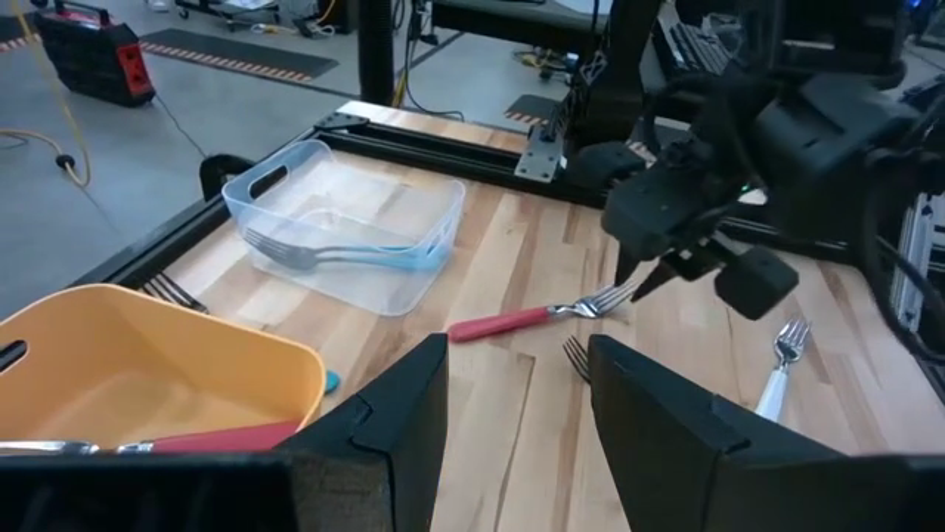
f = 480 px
Operator: To reach the orange bin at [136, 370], how far do I go left or right, up or down, forward or back in meters? Round it.
Robot: 0.26 m left; 0.13 m down; 0.21 m forward
Operator: How far are the fingers' ends from the slim pink-handled fork in meters? Round it.
Robot: 0.38 m
Operator: How far is the red plastic handle at [474, 330] from where the picture was taken in meters? Round it.
Robot: 0.42 m
Operator: left or right of the jaws: the red plastic handle at [474, 330]
Robot: left
